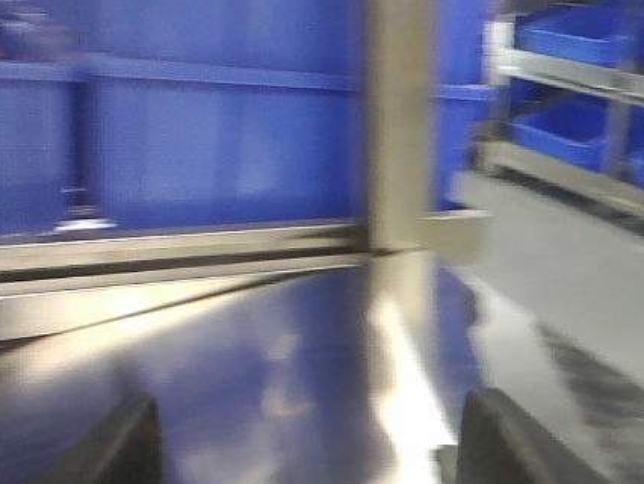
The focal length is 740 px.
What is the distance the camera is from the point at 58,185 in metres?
0.752

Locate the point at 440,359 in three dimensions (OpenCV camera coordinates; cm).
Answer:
(9.9, 9.8, 62.0)

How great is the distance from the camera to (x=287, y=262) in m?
0.784

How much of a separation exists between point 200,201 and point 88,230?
11.8cm

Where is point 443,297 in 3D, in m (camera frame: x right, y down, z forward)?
(0.117, 0.053, 0.719)

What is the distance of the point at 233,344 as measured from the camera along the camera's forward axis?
2.100 ft

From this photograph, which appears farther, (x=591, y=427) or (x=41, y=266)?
(x=41, y=266)

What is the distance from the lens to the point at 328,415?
1.796 ft

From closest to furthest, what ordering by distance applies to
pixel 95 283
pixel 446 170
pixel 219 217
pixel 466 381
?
pixel 466 381
pixel 95 283
pixel 219 217
pixel 446 170

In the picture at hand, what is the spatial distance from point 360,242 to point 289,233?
0.081m

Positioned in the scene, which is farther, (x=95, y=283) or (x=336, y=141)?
(x=336, y=141)

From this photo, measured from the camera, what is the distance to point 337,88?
2.661 feet

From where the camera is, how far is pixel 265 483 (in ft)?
1.572

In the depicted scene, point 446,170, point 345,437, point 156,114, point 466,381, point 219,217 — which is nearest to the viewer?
point 345,437

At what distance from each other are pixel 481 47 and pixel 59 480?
0.870m

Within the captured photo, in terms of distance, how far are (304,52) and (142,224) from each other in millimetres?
248

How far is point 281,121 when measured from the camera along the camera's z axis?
2.634ft

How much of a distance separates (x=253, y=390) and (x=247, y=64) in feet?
1.159

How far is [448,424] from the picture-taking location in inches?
21.18

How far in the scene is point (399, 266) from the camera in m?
0.786

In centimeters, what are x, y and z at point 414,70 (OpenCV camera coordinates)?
(9.3, -17.1, 75.0)

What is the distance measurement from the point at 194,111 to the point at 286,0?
0.146m

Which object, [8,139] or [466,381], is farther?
[8,139]
